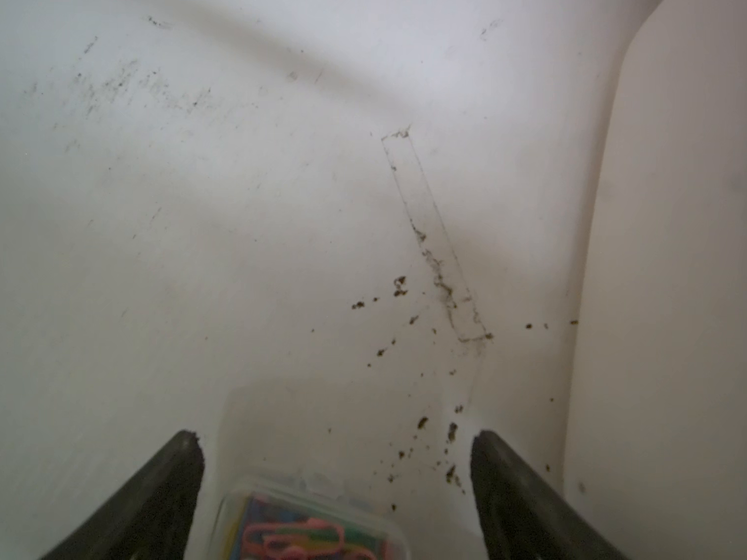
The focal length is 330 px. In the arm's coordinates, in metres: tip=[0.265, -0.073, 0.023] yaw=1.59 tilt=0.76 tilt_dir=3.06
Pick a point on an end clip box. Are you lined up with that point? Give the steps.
End clip box: at (312, 526)
Spot straight below the gripper: (333, 437)
Offset right in the image ≈ -0.006 m
Offset up in the image ≈ -0.023 m
Image right, in the arm's axes = (cos(yaw), sin(yaw)) = (cos(1.59), sin(1.59)) = (-0.019, 1.000)
Image up, in the arm's axes = (-sin(yaw), cos(yaw)) = (-1.000, -0.019)
Move = offset right × image right + offset up × image up = -0.006 × (-0.019, 1.000) + (-0.023) × (-1.000, -0.019) = (0.023, -0.006) m
Target = tip + move = (0.265, -0.073) + (0.023, -0.006) = (0.288, -0.079) m
Distance to move = √(0.023² + (-0.006)²) = 0.024 m
Lined up (within 0.02 m)? 0.024 ≥ 0.02, so no
